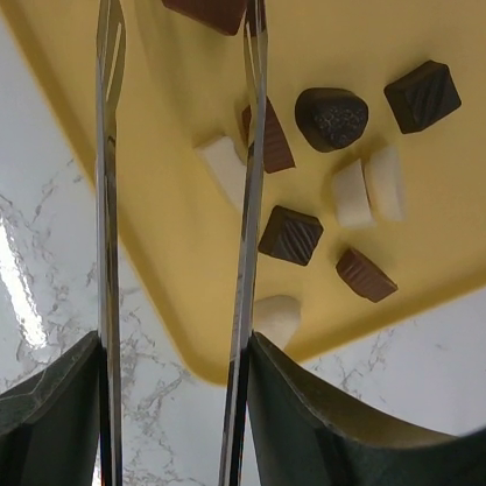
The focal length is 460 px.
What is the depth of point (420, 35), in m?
0.218
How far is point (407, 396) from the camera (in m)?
0.304
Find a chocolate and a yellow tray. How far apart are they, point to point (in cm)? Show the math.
Chocolate: at (423, 97), depth ≈ 21.5 cm
Yellow tray: at (476, 167), depth ≈ 24.4 cm
Offset across the image ≈ 5.1 cm
Depth offset = 24.4 − 21.5 = 2.9 cm
Total distance = √(offset across the image² + depth offset²) = √(5.1² + 2.9²) = 5.9 cm
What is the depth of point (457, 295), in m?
0.262
